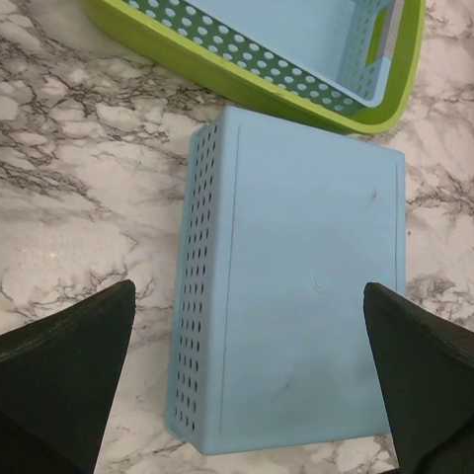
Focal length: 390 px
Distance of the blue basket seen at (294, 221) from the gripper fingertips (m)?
The blue basket seen at (294, 221) is 0.180m away.
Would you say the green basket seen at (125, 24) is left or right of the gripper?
From what I can see, left.
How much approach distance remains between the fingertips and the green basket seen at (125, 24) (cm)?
Around 25.9cm forward.
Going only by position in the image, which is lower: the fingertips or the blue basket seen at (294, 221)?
In the image, the fingertips appear lower than the blue basket seen at (294, 221).
